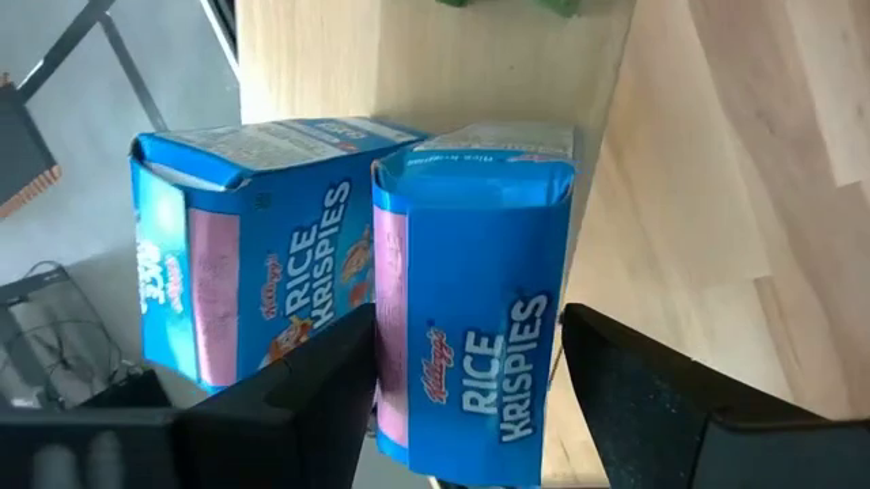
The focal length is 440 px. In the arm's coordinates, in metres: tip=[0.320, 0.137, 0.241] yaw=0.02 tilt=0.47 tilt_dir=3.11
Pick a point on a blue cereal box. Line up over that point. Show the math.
Blue cereal box: at (475, 321)
Where the gripper would land: (478, 324)
Error right in the picture ≈ 0.007 m
Error up in the picture ≈ 0.013 m
Picture right, in the arm's axes = (cos(yaw), sin(yaw)) = (cos(0.02), sin(0.02)) = (1.000, 0.020)
Picture up, in the arm's axes = (-sin(yaw), cos(yaw)) = (-0.020, 1.000)
Move = error right * picture right + error up * picture up = 0.007 * (1.000, 0.020) + 0.013 * (-0.020, 1.000) = (0.007, 0.013) m
Target = tip + move = (0.320, 0.137) + (0.007, 0.013) = (0.327, 0.150) m
Distance to move = sqrt(0.007^2 + 0.013^2) = 0.015 m
Lined up before moving (within 0.02 m)? 0.015 < 0.02, so yes
